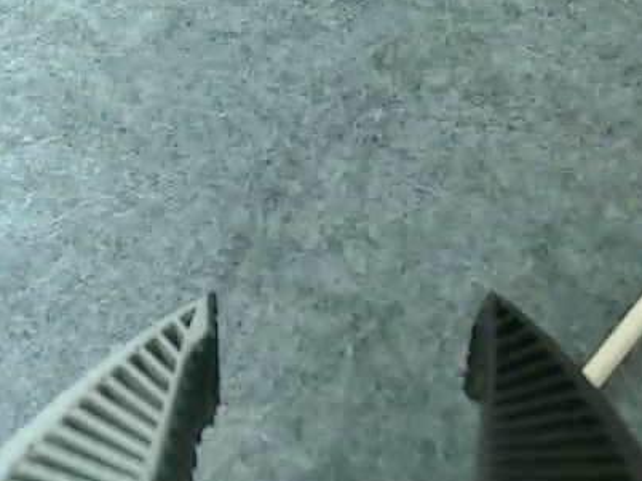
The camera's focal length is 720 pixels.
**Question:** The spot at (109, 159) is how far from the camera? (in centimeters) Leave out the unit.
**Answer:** 21.6

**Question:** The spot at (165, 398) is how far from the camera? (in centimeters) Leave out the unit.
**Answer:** 10.2

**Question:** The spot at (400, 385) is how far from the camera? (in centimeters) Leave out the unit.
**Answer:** 19.7

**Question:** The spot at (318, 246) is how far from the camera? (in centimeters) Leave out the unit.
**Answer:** 21.0

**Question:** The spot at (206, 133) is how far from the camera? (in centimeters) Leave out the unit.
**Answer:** 22.1

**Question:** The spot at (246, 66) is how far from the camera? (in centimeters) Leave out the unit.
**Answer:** 23.1

